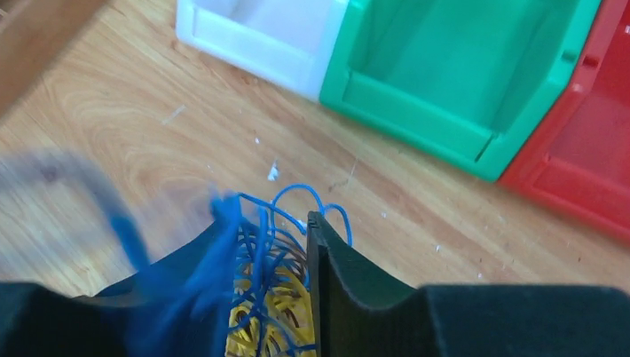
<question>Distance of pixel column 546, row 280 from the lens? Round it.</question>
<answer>Pixel column 546, row 280 sits about 24 cm away.</answer>
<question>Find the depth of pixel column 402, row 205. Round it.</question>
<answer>It's roughly 26 cm from the lens.</answer>
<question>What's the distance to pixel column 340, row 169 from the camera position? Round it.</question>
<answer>Maybe 27 cm.</answer>
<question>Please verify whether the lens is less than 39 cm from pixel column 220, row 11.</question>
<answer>yep</answer>
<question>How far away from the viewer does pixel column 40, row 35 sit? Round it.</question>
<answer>I'd estimate 29 cm.</answer>
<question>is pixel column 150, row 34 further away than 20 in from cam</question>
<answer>nope</answer>
